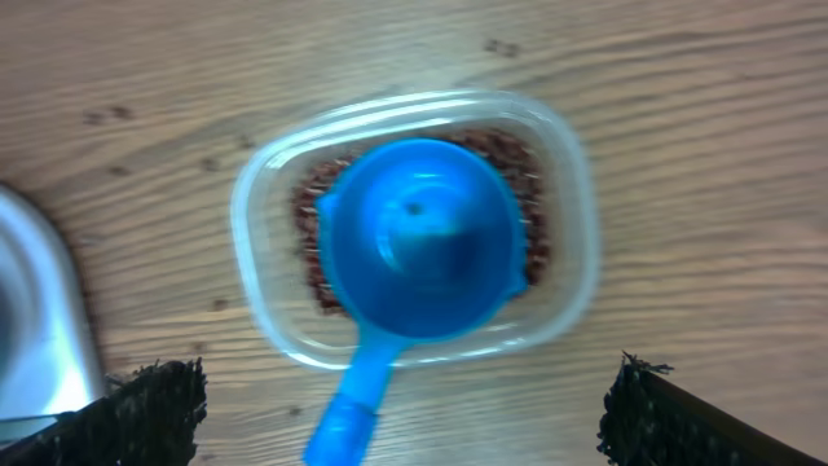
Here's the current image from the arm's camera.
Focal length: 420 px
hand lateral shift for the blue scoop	right: 6 mm
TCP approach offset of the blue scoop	133 mm
